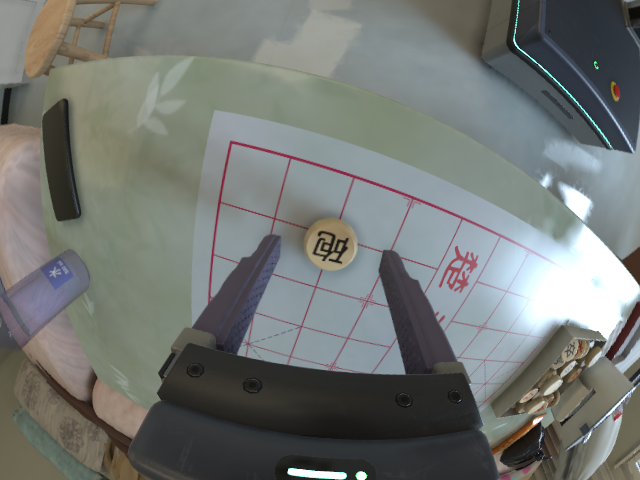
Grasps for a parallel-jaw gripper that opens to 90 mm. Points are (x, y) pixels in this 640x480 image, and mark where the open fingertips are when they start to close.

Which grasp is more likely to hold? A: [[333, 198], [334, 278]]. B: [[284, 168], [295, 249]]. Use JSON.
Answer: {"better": "A", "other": "slips"}

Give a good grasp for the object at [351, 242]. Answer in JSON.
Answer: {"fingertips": [[291, 238], [370, 243]]}

